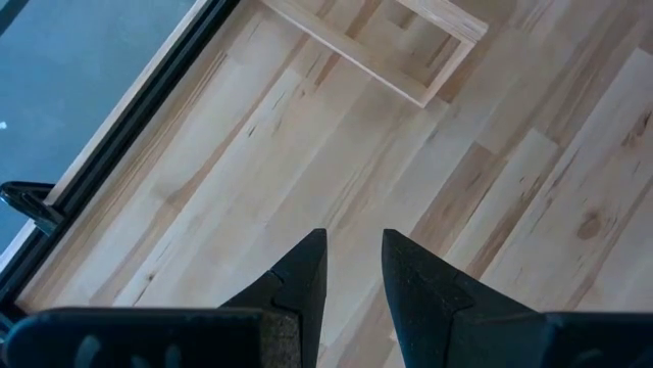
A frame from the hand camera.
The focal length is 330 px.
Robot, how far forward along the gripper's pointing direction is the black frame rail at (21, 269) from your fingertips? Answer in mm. Roughly 212 millimeters ahead of the tips.
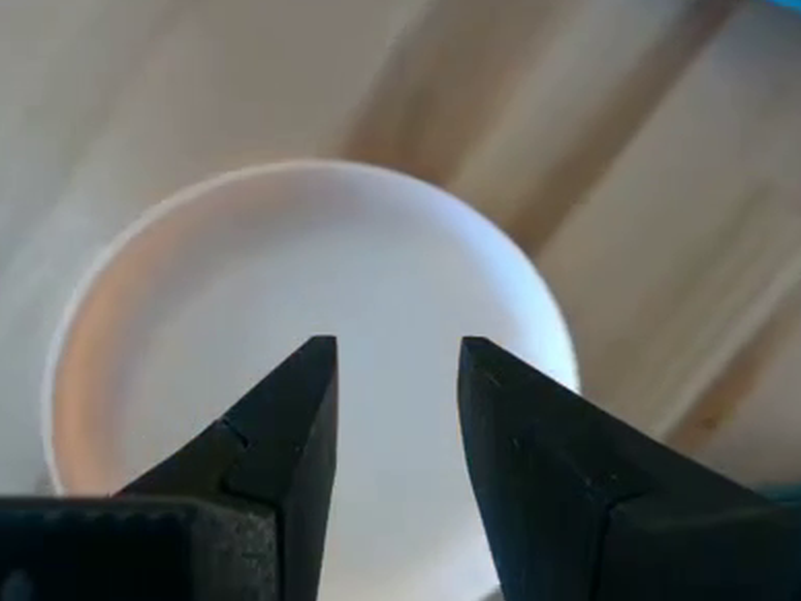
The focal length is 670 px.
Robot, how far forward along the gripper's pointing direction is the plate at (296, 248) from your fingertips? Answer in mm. Roughly 131 millimeters ahead of the tips.
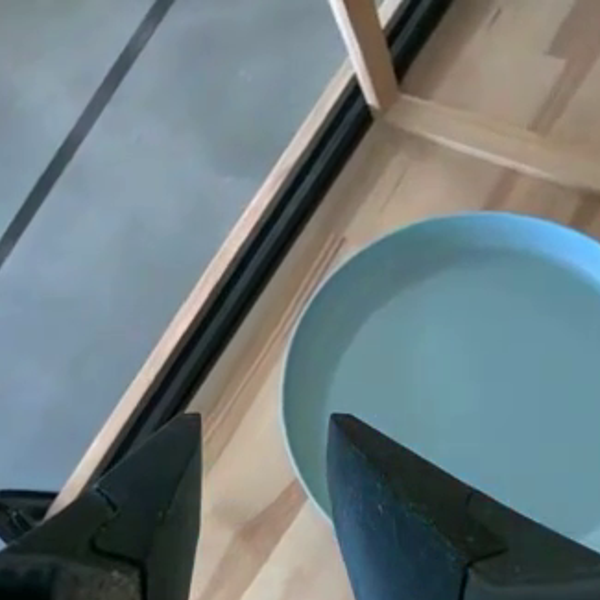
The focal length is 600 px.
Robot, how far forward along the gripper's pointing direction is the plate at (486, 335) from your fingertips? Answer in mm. Roughly 194 millimeters ahead of the tips.
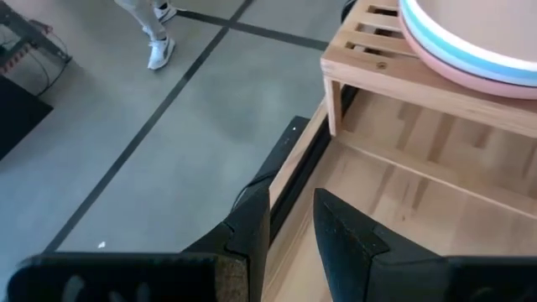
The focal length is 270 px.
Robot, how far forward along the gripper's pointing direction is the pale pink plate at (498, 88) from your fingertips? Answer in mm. Roughly 95 millimeters ahead of the tips.
